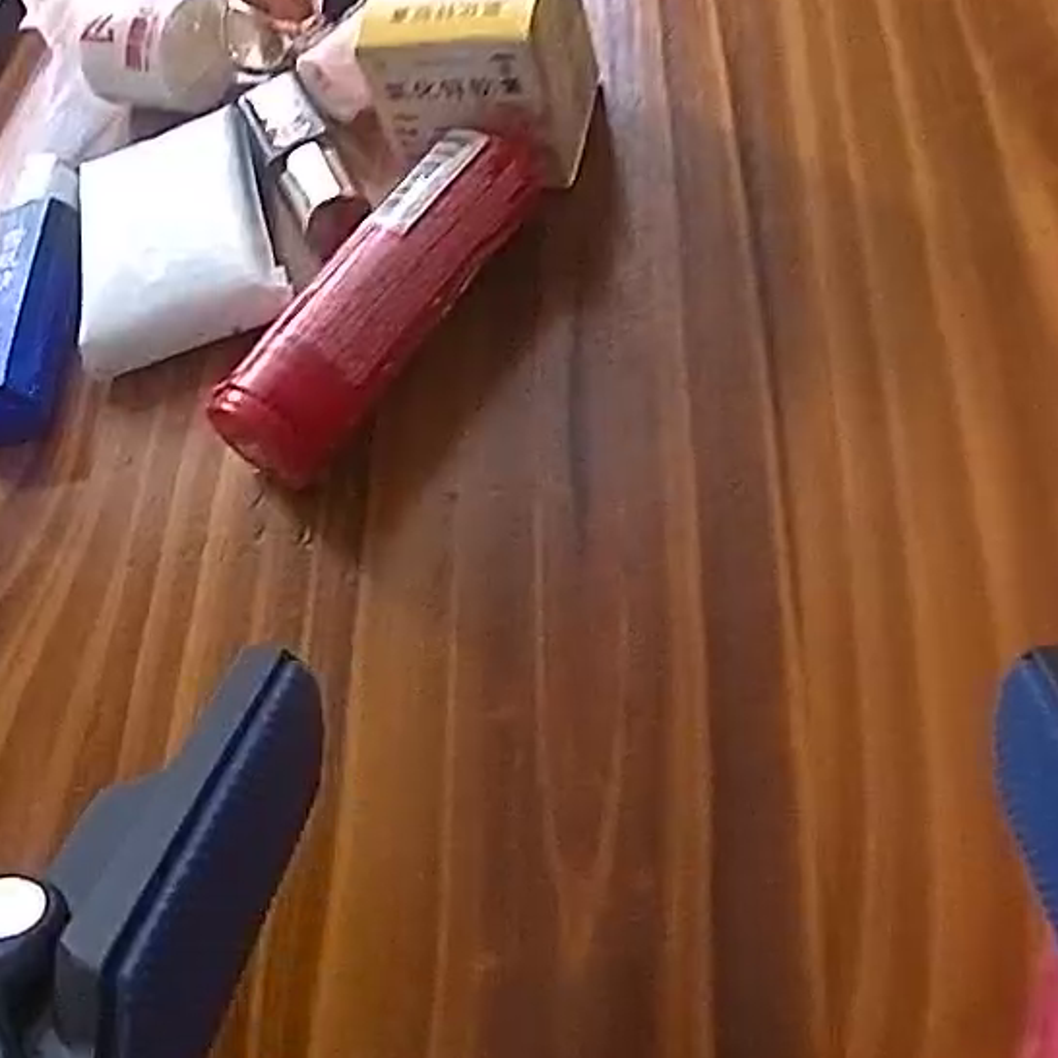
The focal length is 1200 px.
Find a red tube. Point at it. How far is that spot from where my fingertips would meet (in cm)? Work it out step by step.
Where the fingertips would meet: at (665, 688), depth ≈ 12.9 cm
Red tube: at (328, 357), depth ≈ 24.0 cm
Ahead = object depth − fingertip depth = 24.0 − 12.9 = 11.1 cm
Right of the fingertips ≈ -6.8 cm
Down from the fingertips ≈ -3.7 cm
Total distance = √(ahead² + right² + down²) = √(11.1² + (-6.8)² + (-3.7)²) = 13.5 cm
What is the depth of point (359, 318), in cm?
24.4
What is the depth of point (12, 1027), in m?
0.062
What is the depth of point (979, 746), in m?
0.202
